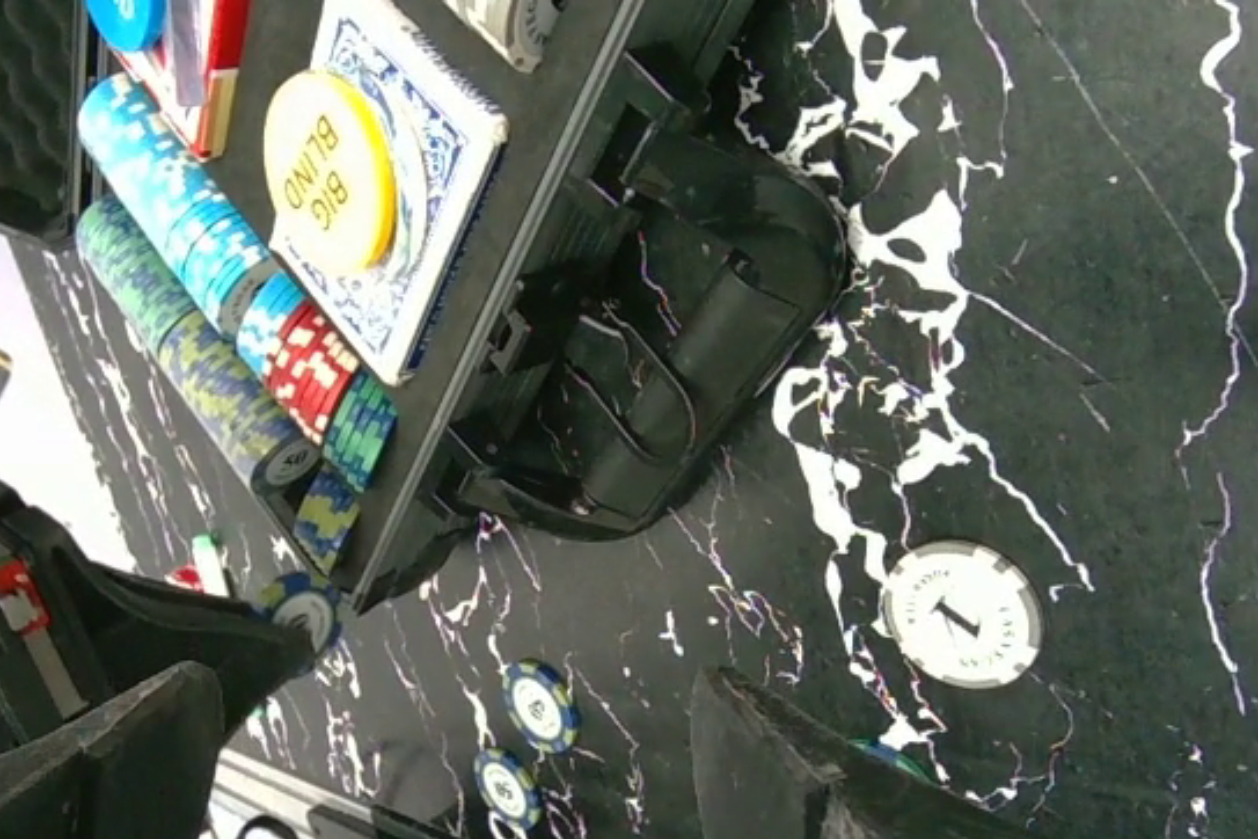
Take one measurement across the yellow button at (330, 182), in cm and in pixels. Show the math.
True size: about 4.7 cm
Edges: (330, 75), (330, 267)
Apparent size = 267 - 75 = 192 px
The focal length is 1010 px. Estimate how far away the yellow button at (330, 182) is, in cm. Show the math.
Distance = focal length * true size / apparent size = 1010 * 4.7 / 192 = 24.7 cm
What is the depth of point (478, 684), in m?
0.438
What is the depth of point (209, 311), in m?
0.343
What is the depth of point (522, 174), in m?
0.239
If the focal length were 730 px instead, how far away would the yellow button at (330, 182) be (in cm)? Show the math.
Distance = focal length * true size / apparent size = 730 * 4.7 / 192 = 17.9 cm
